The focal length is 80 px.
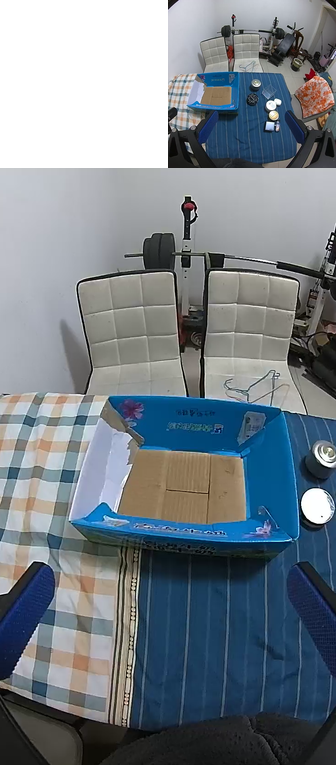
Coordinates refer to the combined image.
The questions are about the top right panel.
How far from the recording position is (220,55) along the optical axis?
118.3 cm

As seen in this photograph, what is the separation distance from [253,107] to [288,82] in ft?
4.440

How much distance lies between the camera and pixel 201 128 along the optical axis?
0.063 meters

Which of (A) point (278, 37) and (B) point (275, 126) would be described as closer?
(B) point (275, 126)

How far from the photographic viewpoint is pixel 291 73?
1.730 metres

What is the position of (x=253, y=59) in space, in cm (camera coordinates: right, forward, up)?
(2.0, 123.9, 38.9)

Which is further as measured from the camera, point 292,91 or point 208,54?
point 292,91

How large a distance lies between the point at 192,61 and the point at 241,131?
4.035ft

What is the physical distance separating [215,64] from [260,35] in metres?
1.390

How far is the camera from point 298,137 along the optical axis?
63 mm

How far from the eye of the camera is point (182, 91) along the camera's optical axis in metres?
0.499

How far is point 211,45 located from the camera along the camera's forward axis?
1.033m

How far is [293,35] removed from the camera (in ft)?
5.053

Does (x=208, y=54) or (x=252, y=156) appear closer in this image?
(x=252, y=156)

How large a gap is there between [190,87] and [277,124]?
2.346ft

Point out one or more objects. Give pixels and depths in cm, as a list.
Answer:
- small containers (271, 106): 46.7 cm

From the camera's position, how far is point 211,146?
0.307 metres

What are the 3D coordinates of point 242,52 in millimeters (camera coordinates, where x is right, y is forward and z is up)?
(-159, 1224, 514)
